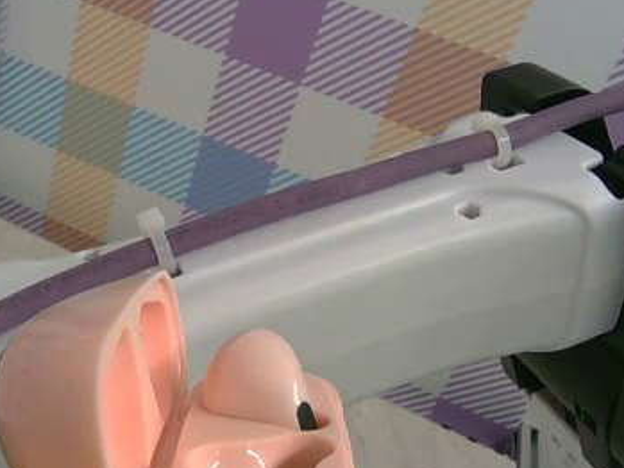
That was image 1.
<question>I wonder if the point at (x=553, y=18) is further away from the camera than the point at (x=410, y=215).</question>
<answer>Yes</answer>
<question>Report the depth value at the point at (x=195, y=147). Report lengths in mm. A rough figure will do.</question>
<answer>785 mm</answer>
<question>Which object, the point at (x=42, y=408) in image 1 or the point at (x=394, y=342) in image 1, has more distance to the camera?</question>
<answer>The point at (x=394, y=342) in image 1</answer>
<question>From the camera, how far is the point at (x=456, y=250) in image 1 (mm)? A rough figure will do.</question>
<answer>177 mm</answer>
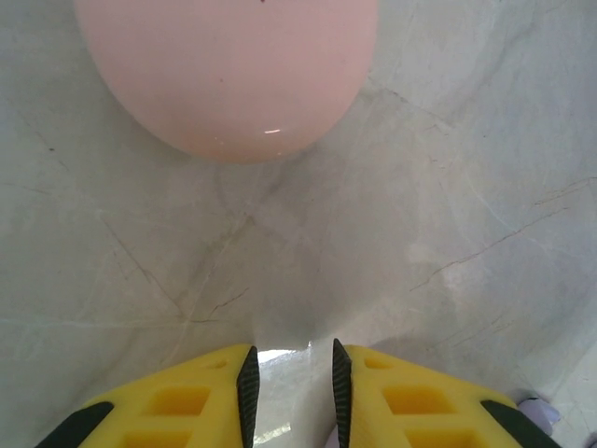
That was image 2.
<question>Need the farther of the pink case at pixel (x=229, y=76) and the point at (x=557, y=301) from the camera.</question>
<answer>The point at (x=557, y=301)</answer>
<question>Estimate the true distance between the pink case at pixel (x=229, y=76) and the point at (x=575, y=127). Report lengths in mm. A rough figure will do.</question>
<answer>124 mm</answer>
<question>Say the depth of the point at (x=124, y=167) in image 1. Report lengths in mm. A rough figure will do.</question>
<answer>816 mm</answer>
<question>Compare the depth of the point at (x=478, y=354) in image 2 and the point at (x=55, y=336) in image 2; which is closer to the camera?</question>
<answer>The point at (x=55, y=336) in image 2</answer>
